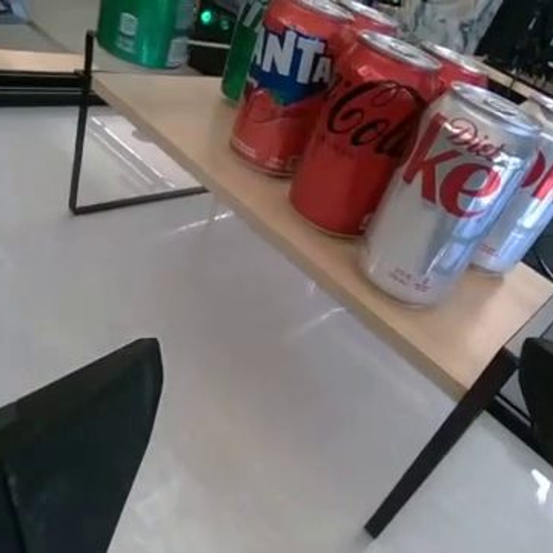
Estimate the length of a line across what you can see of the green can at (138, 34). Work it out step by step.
Physical span ≈ 6.8 cm
Opposite edges: (97, 34), (186, 34)
Span in the image = 186 - 97 = 89 px
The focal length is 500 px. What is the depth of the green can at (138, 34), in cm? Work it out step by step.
Distance = focal length * physical span / span in the image = 500 * 6.8 / 89 = 38.2 cm
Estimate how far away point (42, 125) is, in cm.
62.4
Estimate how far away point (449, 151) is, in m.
0.257
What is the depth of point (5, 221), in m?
0.467
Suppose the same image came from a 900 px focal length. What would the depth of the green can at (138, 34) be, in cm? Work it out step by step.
Distance = focal length * physical span / span in the image = 900 * 6.8 / 89 = 68.8 cm
